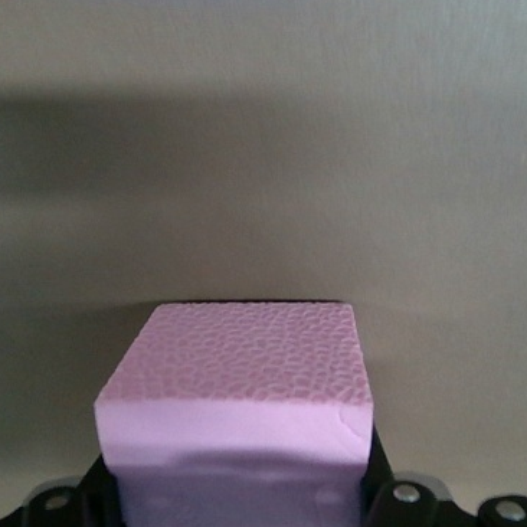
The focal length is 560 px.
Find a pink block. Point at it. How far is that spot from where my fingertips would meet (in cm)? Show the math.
Where the fingertips would meet: pixel (249, 438), depth ≈ 16.4 cm
Pink block: pixel (235, 406), depth ≈ 11.4 cm
Ahead = object depth − fingertip depth = 11.4 − 16.4 = -5.0 cm
Right of the fingertips ≈ 0.0 cm
Down from the fingertips ≈ -2.5 cm
Straight-line distance = √(ahead² + right² + down²) = √((-5.0)² + 0.0² + (-2.5)²) = 5.6 cm
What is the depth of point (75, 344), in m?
0.180
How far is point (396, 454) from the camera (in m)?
0.191
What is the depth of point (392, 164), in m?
0.162
